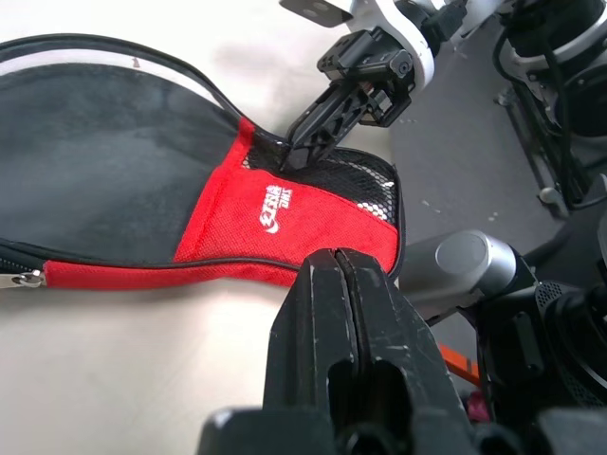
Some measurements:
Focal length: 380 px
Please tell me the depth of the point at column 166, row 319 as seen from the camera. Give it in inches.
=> 7.6
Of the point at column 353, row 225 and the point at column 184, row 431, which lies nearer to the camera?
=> point at column 184, row 431
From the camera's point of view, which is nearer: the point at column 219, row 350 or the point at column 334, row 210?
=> point at column 219, row 350
